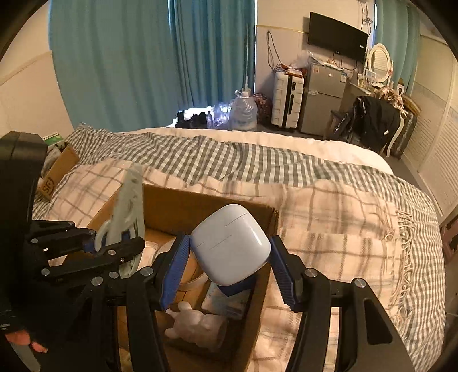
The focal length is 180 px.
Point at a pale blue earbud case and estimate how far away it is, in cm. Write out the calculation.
Position in the image: (232, 243)
Opposite edges: (200, 266), (259, 225)
Size in the image = √((259 − 200)² + (266 − 225)²) = 72 px
True size ≈ 4.7 cm
Distance from the camera = focal length × true size ÷ size in the image = 180 × 4.7 ÷ 72 = 11.8 cm
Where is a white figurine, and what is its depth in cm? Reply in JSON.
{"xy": [195, 323], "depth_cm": 15.0}
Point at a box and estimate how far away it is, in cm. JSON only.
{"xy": [172, 206], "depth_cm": 22.7}
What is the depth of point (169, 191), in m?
0.213
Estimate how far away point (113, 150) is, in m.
0.411
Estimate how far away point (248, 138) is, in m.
0.567
